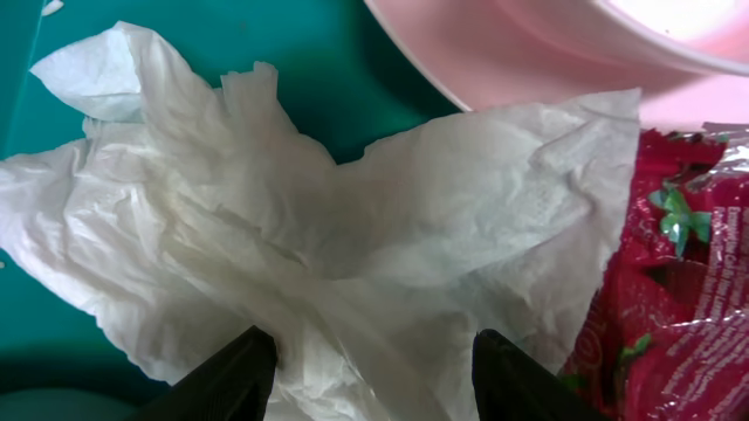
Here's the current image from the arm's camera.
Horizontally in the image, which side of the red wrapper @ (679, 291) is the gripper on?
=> left
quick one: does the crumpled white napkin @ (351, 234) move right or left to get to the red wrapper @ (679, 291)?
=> right
